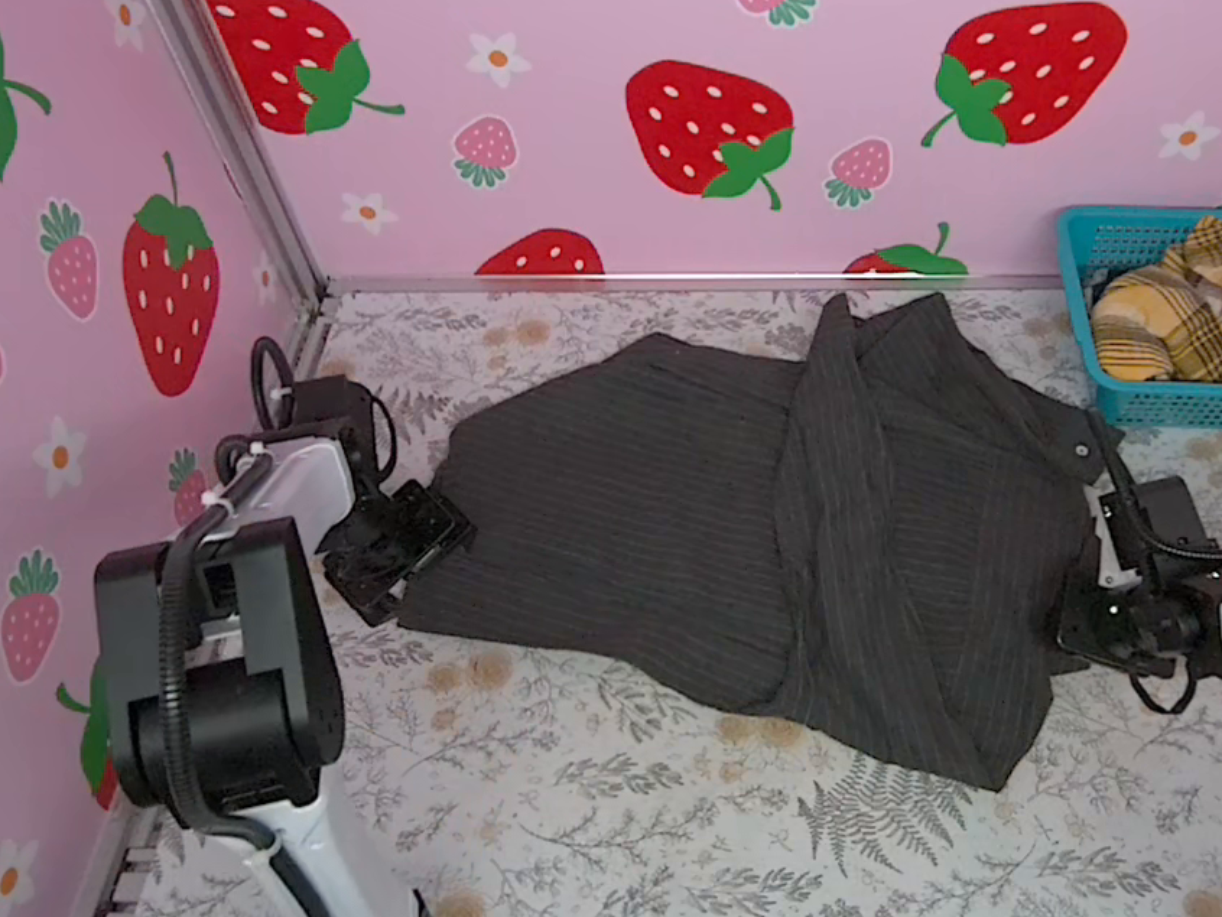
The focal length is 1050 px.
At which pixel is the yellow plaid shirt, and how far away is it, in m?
(1198, 314), 1.065 m
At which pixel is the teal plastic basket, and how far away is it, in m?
(1095, 238), 1.181 m
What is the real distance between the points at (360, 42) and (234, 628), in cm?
70.4
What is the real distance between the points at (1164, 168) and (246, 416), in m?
0.95
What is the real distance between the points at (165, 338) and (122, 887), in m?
0.47
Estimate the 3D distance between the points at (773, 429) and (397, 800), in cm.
48.4
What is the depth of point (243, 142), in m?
1.08
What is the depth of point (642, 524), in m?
1.03
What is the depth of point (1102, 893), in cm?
81.9
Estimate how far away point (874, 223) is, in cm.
119.8
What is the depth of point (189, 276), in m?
1.02
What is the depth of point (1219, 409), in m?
1.06
